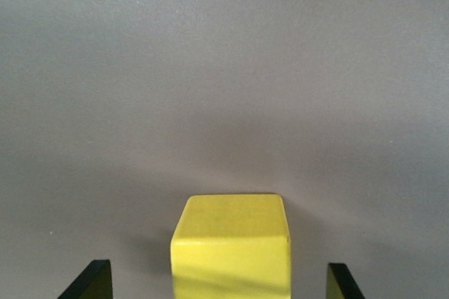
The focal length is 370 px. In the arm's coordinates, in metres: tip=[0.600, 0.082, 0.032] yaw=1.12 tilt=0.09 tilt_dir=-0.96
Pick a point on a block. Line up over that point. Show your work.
Block: at (230, 243)
Spot straight below the gripper: (222, 271)
Error right in the picture ≈ 0.005 m
Error up in the picture ≈ 0.018 m
Picture right, in the arm's axes = (cos(yaw), sin(yaw)) = (cos(1.12), sin(1.12)) = (0.436, 0.900)
Picture up, in the arm's axes = (-sin(yaw), cos(yaw)) = (-0.900, 0.436)
Move = error right × picture right + error up × picture up = 0.005 × (0.436, 0.900) + 0.018 × (-0.900, 0.436) = (-0.014, 0.012) m
Target = tip + move = (0.600, 0.082) + (-0.014, 0.012) = (0.586, 0.094) m
Distance to move = √((-0.014)² + 0.012²) = 0.018 m
Lined up before the move (within 0.02 m)? 0.018 < 0.02, so yes
